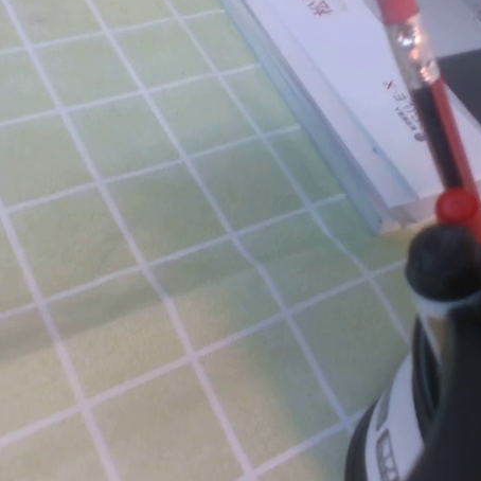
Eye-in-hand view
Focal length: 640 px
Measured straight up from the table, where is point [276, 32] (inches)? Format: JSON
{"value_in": 1.0}
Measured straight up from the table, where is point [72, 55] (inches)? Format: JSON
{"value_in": 0.0}
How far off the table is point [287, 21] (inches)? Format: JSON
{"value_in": 1.0}
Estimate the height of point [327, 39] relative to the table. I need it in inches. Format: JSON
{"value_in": 1.0}
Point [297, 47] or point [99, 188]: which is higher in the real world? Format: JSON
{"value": "point [297, 47]"}
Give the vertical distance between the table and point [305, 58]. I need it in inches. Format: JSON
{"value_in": 1.0}
